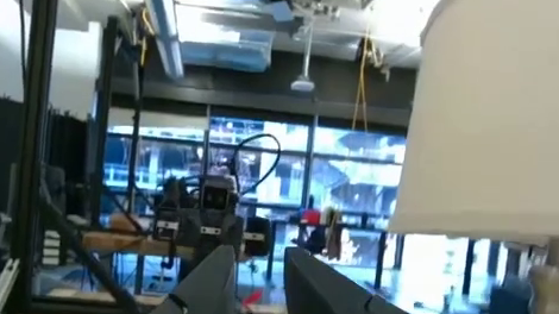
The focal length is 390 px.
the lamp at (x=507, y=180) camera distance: 24 cm
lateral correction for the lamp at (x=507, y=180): 16 cm right
